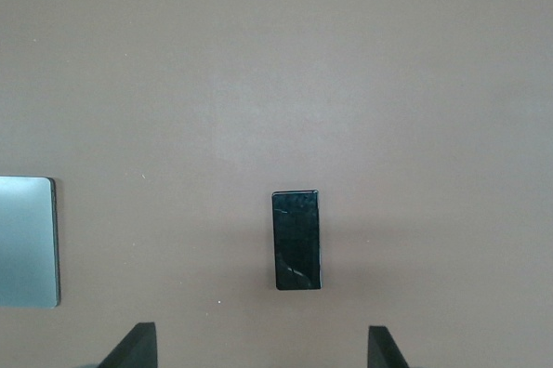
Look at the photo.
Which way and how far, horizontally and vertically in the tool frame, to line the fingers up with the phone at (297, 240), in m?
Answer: The in-plane displacement from the gripper axis to the phone at (297, 240) amounts to 0.027 meters right and 0.044 meters down.
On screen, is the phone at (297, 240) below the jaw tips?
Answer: No.
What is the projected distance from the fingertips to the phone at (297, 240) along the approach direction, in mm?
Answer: About 394 millimeters, forward only.
